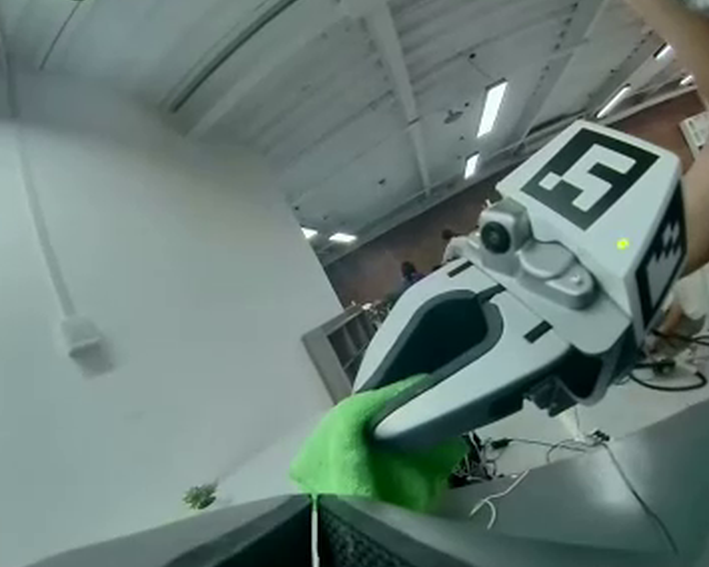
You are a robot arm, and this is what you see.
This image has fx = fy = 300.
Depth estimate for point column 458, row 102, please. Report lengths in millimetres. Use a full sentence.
Measured from the camera, point column 458, row 102 is 3351 mm away.
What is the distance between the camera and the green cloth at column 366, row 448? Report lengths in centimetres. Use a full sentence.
Along the camera's viewing axis, the green cloth at column 366, row 448 is 12.6 cm out.
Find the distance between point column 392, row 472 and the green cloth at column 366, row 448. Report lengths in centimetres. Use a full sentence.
The estimated distance from the green cloth at column 366, row 448 to point column 392, row 472 is 2.0 cm.
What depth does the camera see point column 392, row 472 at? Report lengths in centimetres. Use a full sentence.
From the lens, point column 392, row 472 is about 12.9 cm away.
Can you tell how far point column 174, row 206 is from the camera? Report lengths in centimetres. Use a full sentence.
The distance from the camera to point column 174, row 206 is 123.1 cm.
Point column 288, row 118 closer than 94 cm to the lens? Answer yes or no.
no
